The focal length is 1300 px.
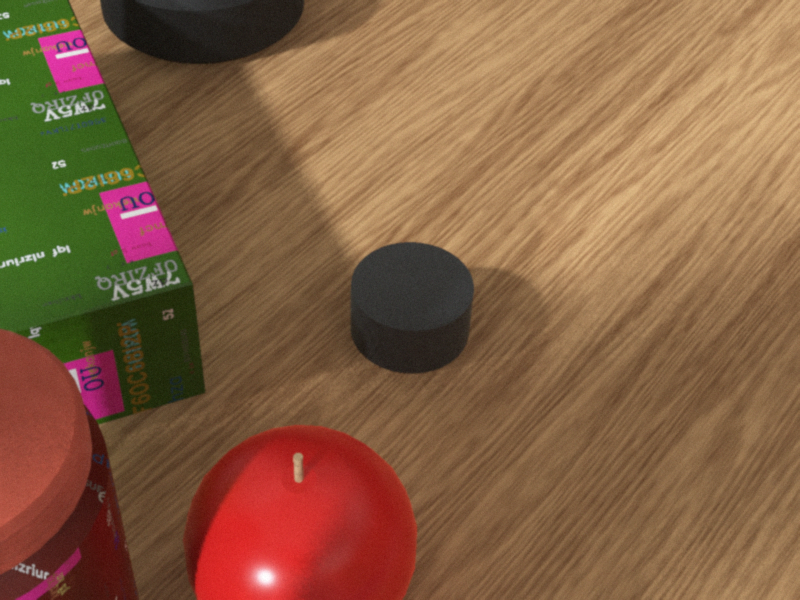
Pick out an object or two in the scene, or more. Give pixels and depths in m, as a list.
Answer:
- cap (411, 307): 0.458 m

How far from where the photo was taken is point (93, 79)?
48.6cm

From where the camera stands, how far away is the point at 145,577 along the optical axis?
0.407 m

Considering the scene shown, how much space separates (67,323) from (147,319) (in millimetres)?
26

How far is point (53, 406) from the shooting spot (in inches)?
11.76

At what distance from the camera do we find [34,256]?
1.384ft

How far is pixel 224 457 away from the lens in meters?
0.376

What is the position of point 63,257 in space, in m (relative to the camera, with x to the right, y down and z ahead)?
(-0.109, -0.014, 0.422)

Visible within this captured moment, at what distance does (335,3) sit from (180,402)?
9.81 inches

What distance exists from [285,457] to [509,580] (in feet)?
0.303

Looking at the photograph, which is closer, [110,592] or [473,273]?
[110,592]

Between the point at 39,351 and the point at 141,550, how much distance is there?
12.4cm

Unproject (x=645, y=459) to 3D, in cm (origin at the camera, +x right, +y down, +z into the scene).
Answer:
(8.4, 5.4, 44.5)

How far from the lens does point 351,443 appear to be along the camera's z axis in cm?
37.5

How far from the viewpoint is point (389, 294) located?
0.462m

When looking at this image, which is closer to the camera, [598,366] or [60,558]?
[60,558]

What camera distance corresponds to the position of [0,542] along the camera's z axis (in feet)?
0.907

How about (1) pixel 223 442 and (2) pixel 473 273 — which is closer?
(1) pixel 223 442
